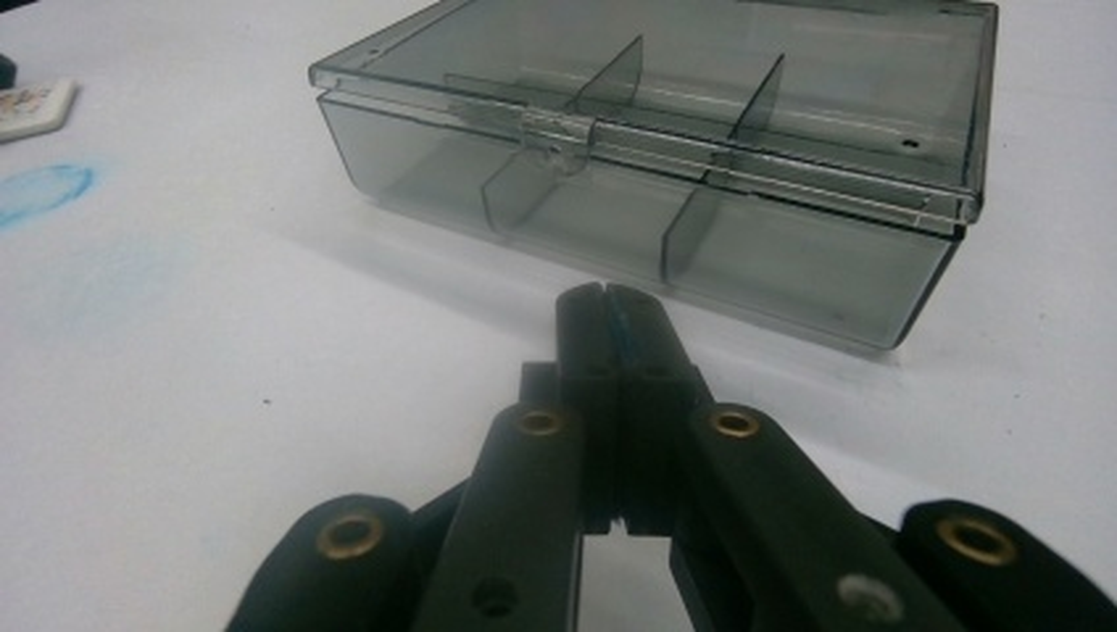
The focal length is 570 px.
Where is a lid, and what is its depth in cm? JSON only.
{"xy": [807, 101], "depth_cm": 22.5}
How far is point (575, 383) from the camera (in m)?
0.079
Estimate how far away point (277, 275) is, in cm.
19.2
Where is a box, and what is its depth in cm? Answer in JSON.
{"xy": [723, 148], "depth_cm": 12.9}
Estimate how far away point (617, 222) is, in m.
0.158
